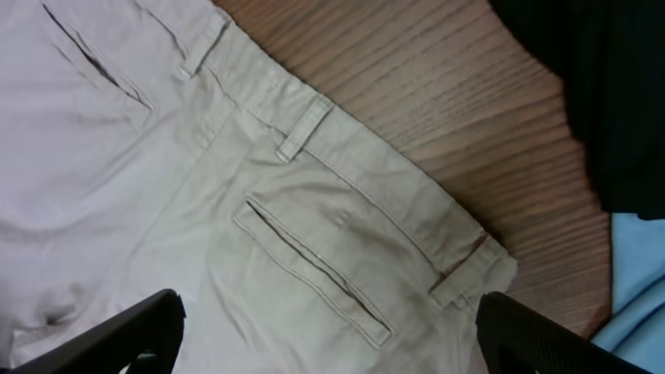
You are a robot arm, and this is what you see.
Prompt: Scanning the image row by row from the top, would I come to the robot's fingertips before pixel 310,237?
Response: No.

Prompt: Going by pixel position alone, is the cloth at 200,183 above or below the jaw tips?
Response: In the camera image, the cloth at 200,183 is above the jaw tips.

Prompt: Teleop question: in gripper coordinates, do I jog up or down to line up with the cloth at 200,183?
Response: Shift down.

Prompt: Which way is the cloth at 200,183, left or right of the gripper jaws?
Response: Pretty sure it's left.

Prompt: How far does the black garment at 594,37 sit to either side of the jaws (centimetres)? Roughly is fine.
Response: About 13 centimetres right.

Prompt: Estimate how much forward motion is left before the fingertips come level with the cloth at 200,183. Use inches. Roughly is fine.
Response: 7 inches forward.

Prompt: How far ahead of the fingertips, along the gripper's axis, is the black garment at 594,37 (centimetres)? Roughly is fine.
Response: 12 centimetres or so.

